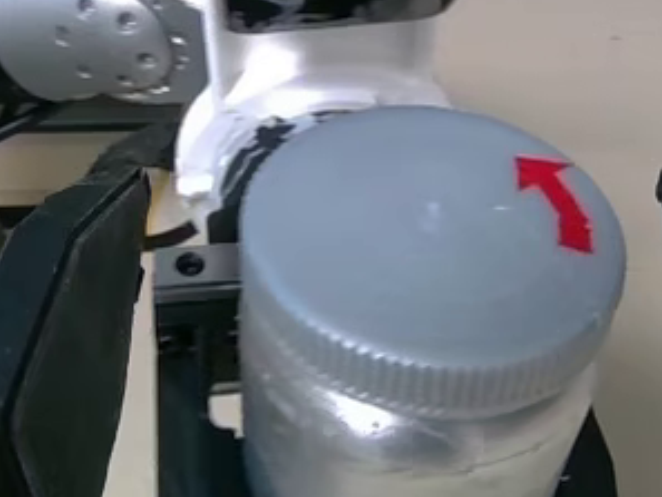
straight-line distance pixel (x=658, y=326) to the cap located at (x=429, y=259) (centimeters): 23.9
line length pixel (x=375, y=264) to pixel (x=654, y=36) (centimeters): 40.7
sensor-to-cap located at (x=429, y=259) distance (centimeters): 10.0
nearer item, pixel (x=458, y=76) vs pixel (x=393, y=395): pixel (x=393, y=395)
